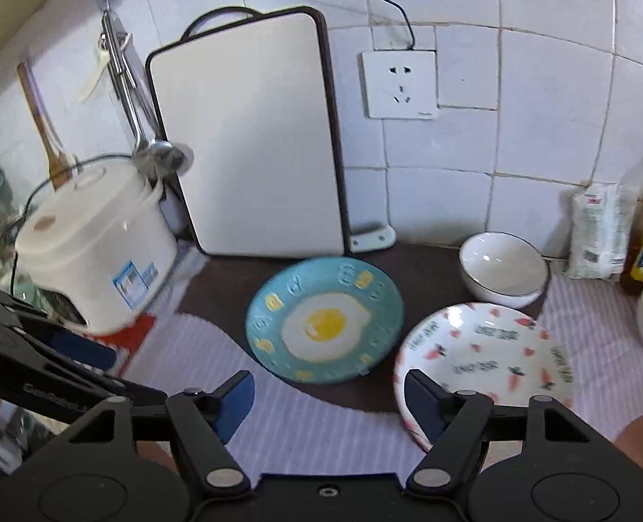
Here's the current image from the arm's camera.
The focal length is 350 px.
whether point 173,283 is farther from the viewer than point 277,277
yes

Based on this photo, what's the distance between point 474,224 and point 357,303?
214 mm

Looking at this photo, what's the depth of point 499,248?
426 mm

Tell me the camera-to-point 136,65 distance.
417 mm

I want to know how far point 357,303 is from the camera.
448 mm

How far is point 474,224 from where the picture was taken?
482 mm

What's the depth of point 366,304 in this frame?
441 mm

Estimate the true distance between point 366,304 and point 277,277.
129 mm

